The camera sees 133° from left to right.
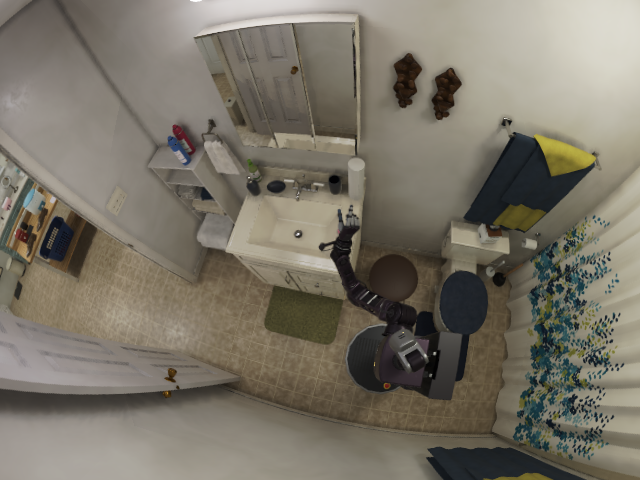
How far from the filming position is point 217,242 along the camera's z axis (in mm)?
2218

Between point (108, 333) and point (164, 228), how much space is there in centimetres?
164.3

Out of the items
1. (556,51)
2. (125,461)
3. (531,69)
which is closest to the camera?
(125,461)

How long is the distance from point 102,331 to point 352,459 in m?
2.90

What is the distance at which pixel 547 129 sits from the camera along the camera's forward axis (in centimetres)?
82.6

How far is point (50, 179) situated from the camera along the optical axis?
888mm

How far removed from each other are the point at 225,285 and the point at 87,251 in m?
2.32

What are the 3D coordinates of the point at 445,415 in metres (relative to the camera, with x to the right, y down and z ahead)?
(1.009, 1.411, 1.736)

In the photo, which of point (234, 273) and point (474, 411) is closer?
point (474, 411)

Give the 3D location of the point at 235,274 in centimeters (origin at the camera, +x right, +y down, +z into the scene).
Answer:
(-77.6, 31.7, 242.9)

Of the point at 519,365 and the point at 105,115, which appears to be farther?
the point at 519,365

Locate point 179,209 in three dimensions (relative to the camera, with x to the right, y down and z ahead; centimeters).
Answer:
(-115.9, -25.2, 205.6)

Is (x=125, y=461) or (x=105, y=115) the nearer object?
(x=125, y=461)

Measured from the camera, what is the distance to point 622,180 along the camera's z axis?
799mm

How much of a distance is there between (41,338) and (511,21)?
2.21 m

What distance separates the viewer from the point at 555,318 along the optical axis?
1259 mm

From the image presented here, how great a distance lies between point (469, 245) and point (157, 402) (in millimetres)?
2074

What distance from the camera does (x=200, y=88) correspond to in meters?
1.13

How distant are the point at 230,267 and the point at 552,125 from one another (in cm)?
257.6

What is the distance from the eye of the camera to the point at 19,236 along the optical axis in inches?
72.21

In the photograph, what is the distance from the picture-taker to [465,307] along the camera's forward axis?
5.522 ft

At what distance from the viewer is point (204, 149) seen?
1563 millimetres

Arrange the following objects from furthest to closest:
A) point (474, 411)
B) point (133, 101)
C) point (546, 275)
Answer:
point (474, 411)
point (546, 275)
point (133, 101)
